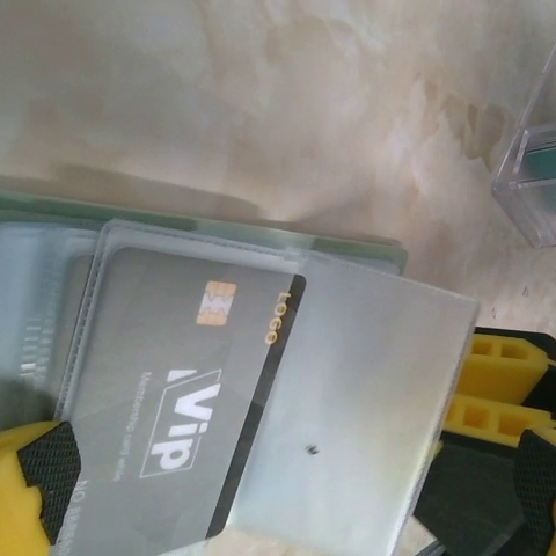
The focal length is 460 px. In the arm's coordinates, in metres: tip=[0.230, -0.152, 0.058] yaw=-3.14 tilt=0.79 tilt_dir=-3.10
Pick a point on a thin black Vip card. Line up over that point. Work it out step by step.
Thin black Vip card: at (182, 353)
Spot straight below the gripper: (206, 381)
Gap right in the image ~ -0.005 m
Gap up in the image ~ 0.011 m
Image right, in the arm's axes = (cos(yaw), sin(yaw)) = (cos(-3.14), sin(-3.14)) = (-1.000, -0.002)
Image up, in the arm's axes = (-sin(yaw), cos(yaw)) = (0.002, -1.000)
Move = gap right * image right + gap up * image up = -0.005 * (-1.000, -0.002) + 0.011 * (0.002, -1.000) = (0.005, -0.011) m
Goal = tip + move = (0.230, -0.152) + (0.005, -0.011) = (0.235, -0.163) m
Length of the move = sqrt(0.005**2 + (-0.011)**2) = 0.012 m
Lined up before moving (within 0.02 m)? 0.012 < 0.02, so yes
